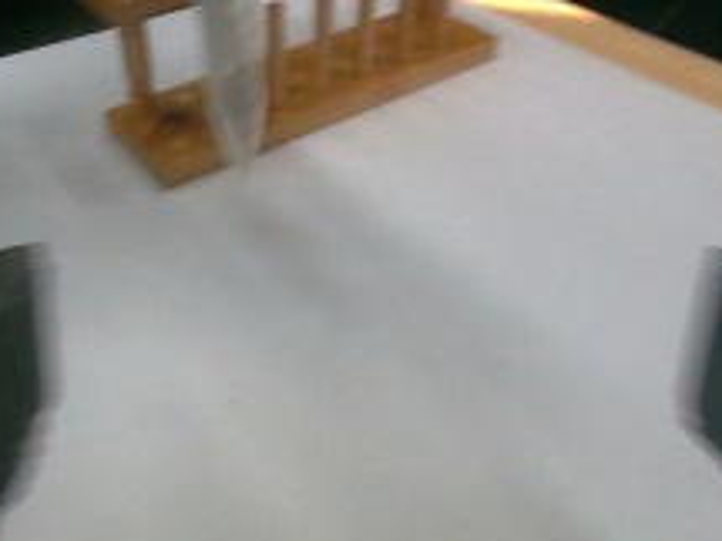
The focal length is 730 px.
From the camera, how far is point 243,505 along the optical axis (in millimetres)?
232

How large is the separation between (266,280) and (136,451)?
9.4 cm

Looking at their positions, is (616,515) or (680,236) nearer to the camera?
(616,515)

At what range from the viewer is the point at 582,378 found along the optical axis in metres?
0.279

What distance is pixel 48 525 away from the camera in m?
0.222

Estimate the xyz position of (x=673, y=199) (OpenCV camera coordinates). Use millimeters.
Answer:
(149, -34, 363)

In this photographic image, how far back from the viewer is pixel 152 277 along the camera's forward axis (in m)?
0.308

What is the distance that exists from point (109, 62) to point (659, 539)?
1.314 ft

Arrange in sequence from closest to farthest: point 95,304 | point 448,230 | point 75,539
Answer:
1. point 75,539
2. point 95,304
3. point 448,230

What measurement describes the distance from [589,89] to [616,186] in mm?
101

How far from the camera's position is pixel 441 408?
26.5 centimetres

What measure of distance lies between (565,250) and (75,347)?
0.213 metres

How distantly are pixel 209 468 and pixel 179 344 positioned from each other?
0.191ft

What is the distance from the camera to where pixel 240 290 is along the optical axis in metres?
0.305

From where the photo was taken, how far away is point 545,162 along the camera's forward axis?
385mm

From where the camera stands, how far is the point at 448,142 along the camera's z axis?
39.7 centimetres

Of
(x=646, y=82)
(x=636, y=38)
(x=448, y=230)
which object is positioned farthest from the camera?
(x=636, y=38)

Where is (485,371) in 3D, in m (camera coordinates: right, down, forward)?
(0.045, 0.037, 0.278)

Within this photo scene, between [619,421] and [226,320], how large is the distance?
149 millimetres

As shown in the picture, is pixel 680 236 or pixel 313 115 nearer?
pixel 680 236

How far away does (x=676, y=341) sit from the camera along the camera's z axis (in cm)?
29.5

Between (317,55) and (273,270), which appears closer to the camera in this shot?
(273,270)

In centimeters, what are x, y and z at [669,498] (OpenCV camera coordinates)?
(9.7, 7.2, 24.3)
